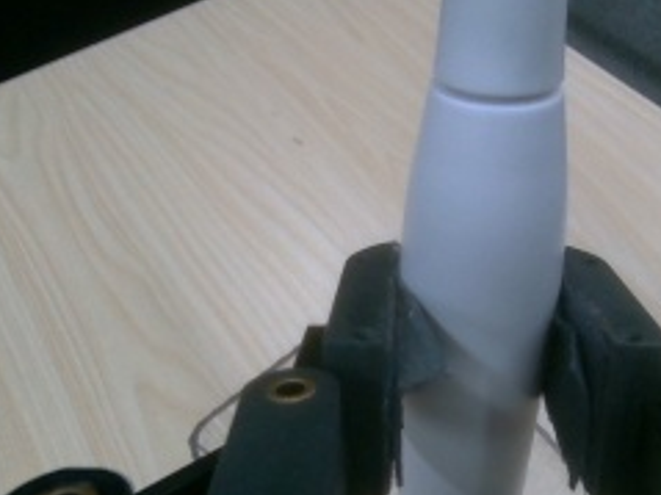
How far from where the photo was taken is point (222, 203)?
0.376 meters

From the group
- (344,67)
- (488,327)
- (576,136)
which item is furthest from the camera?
(344,67)

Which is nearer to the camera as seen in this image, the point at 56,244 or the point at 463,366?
the point at 463,366

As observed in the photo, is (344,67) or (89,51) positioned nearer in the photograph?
(344,67)

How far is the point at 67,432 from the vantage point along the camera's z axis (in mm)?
306

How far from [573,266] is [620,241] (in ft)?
0.850

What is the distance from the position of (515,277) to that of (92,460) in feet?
0.889

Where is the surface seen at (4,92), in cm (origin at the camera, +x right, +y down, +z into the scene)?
(-23.1, -11.1, 46.8)

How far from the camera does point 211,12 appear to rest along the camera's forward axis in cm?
49.3

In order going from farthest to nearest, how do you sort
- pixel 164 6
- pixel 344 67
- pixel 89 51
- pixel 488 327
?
pixel 164 6 → pixel 89 51 → pixel 344 67 → pixel 488 327

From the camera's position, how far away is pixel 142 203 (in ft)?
1.263

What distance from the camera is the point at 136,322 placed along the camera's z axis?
13.23 inches

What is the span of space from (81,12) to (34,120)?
210 mm

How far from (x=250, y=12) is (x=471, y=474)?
455 mm

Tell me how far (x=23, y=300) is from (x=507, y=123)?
0.342m

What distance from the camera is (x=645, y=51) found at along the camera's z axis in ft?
4.457

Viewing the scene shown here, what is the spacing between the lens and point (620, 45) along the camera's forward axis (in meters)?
1.415

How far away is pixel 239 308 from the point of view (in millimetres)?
331

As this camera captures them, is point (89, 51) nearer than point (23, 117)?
No

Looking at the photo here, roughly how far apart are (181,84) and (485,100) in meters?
0.404

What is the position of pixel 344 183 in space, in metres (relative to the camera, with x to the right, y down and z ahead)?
(0.010, -0.039, 0.371)

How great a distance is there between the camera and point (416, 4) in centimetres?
46.5

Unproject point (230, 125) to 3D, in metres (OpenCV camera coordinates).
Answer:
(-0.064, -0.081, 0.414)
